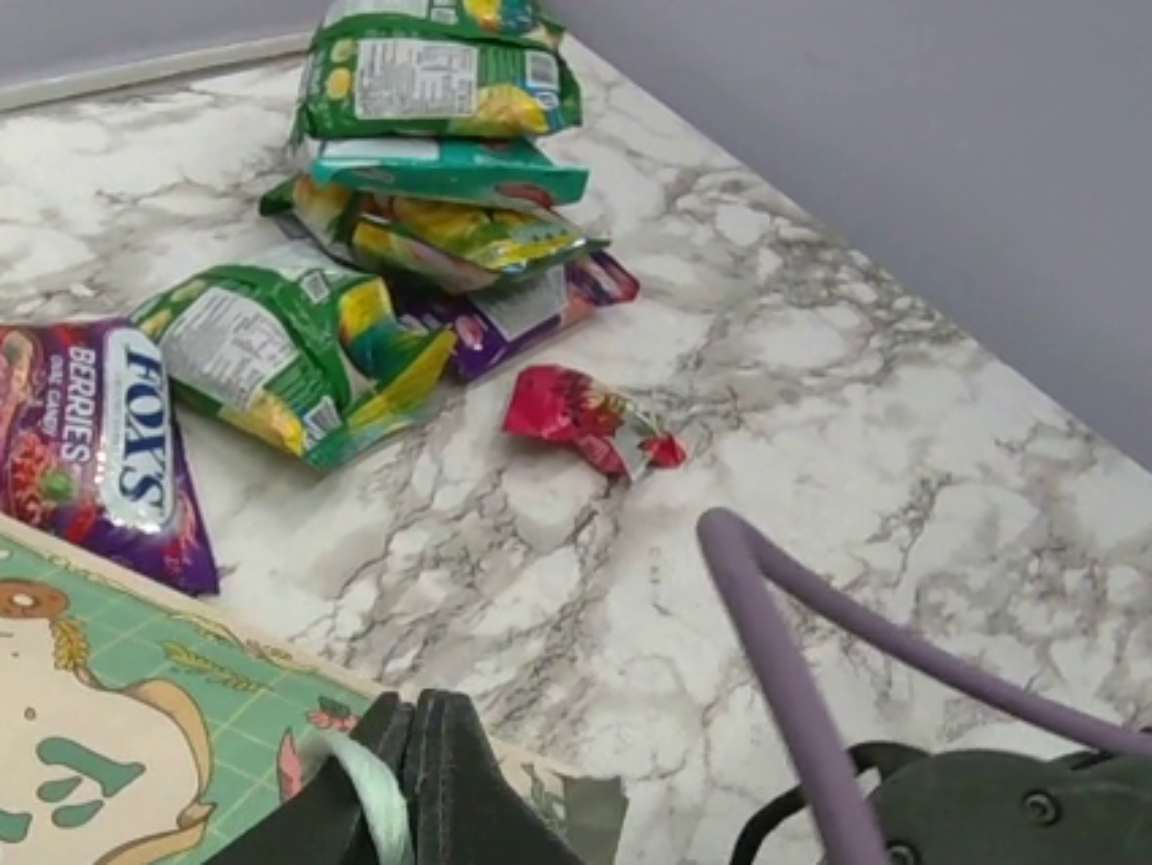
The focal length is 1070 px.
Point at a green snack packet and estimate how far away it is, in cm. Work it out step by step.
Location: (407, 79)
Edge pixels: (305, 79), (576, 82)
Size in pixels = √((576 - 305)² + (82 - 79)²) = 271 px
Real size ≈ 13.6 cm
Distance from the camera = focal length × real size / size in pixels = 1070 × 13.6 / 271 = 53.7 cm
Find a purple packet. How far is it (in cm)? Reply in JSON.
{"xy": [44, 421], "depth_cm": 41.1}
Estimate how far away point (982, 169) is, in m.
0.723
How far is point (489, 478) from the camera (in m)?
0.530
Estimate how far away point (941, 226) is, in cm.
75.7
